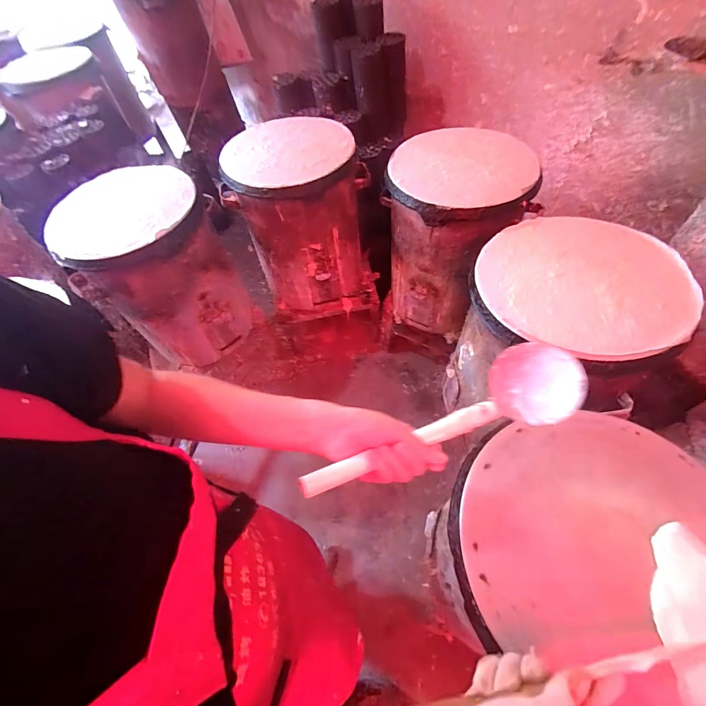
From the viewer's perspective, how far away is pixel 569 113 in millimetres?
1150

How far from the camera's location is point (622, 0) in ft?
3.157

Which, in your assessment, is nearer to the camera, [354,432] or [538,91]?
[354,432]

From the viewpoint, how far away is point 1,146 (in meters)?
1.386

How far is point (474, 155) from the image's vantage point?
0.937 m

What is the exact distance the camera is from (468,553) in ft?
1.516

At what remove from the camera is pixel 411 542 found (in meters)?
1.151

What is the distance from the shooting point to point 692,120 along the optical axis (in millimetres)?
974

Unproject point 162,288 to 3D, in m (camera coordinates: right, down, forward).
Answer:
(-0.508, -0.172, 0.948)

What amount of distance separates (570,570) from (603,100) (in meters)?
1.325

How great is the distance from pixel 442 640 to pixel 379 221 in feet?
4.433

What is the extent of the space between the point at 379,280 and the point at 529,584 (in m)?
1.144

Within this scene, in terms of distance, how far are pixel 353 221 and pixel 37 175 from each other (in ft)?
3.864

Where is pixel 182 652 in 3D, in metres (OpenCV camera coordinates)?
(-0.100, 0.176, 0.210)

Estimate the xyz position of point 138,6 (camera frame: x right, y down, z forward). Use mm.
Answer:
(-879, -1423, 1462)

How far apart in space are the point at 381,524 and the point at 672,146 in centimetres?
145.5

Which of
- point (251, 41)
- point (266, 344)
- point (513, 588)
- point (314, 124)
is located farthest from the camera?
point (251, 41)

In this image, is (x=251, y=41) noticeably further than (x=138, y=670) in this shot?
Yes

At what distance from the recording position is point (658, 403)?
101.1cm

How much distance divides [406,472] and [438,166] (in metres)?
0.832

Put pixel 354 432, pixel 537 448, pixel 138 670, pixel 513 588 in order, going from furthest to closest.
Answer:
pixel 537 448 → pixel 513 588 → pixel 354 432 → pixel 138 670

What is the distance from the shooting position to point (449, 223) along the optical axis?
0.869m

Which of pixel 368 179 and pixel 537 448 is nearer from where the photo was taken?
pixel 537 448
